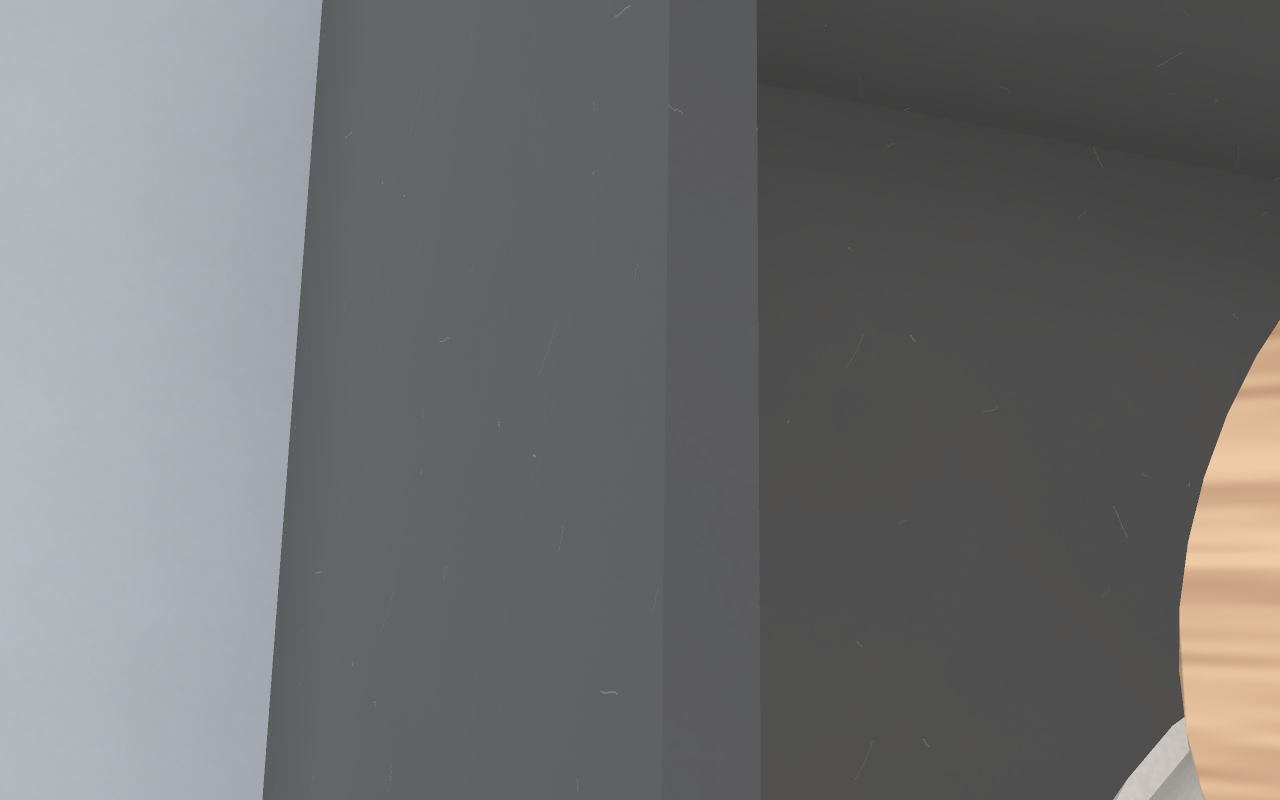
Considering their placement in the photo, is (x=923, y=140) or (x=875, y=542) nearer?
(x=875, y=542)

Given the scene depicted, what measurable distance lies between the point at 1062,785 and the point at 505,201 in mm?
160

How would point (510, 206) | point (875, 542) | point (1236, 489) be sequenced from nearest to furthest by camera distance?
1. point (1236, 489)
2. point (510, 206)
3. point (875, 542)

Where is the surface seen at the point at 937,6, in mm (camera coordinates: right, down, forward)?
(43, -58, 437)

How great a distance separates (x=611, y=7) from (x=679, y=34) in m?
0.022

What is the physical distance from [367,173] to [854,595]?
0.314ft

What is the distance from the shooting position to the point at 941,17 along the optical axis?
0.440m

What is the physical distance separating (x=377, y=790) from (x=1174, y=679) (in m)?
0.158

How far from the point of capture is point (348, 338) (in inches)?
14.75

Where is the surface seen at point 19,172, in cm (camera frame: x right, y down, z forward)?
(-8.6, -3.2, 41.4)

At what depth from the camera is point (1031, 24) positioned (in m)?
0.441

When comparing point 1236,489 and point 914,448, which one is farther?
point 914,448

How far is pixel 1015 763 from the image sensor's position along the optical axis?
1.370 feet

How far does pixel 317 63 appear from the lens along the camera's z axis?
437 mm

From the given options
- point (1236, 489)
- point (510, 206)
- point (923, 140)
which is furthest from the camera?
point (923, 140)

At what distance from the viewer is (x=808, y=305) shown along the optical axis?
1.447ft

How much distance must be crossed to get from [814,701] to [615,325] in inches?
6.84

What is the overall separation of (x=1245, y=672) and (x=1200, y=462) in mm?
191

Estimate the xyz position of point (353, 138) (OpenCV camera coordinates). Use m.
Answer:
(-0.038, -0.034, 0.395)

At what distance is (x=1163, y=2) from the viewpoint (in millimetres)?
436

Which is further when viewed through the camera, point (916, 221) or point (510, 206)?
point (916, 221)

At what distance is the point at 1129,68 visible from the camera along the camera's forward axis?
451 mm

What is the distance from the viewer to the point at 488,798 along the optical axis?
265mm
